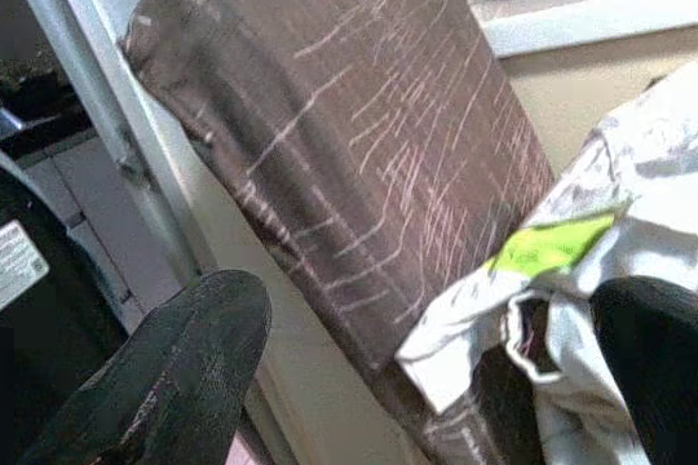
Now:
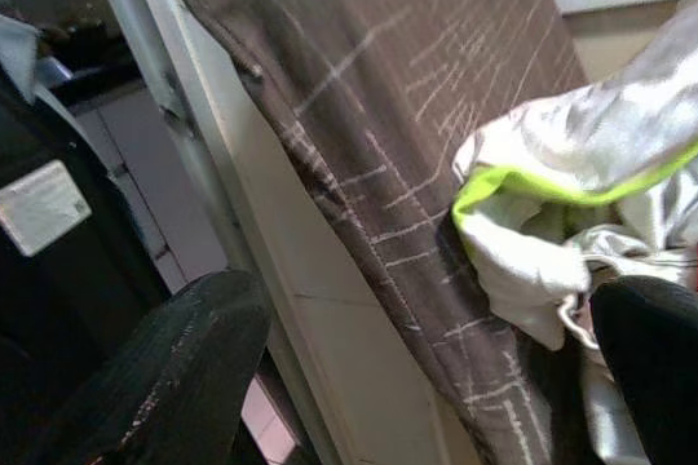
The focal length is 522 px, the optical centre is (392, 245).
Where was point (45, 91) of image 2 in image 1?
out of view
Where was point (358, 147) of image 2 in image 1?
[306, 202]
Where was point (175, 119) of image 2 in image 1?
[132, 173]
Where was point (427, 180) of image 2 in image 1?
[373, 228]
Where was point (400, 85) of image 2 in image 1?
[343, 141]
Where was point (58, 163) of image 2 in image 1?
[15, 224]
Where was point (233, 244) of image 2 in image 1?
hidden
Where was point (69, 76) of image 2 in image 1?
[20, 126]
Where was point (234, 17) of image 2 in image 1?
[183, 90]
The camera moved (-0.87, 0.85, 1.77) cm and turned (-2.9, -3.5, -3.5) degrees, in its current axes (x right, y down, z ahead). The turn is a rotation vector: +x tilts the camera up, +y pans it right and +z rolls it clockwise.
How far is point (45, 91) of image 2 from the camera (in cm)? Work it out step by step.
In image 1: out of view, so can't triangulate
Estimated depth ≈ 38.0 cm
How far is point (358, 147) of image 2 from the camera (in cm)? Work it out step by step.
In image 1: (306, 202)
Lens distortion: small
Corrected for the turn = (306, 202) rotated by (2.9, 3.5, 3.5) degrees = (342, 172)
Shift in y = 172 − 147 = 25 px
Pixels from centre = 172 − 245 = -73 px
Depth = (focal length × move down − pixels from centre × move ahead) ÷ shift = (522 × 0.85 − (-73) × 1.77) ÷ 25 = (443.7 − (-129.21)) ÷ 25 = 572.91 ÷ 25 = 22.9 cm
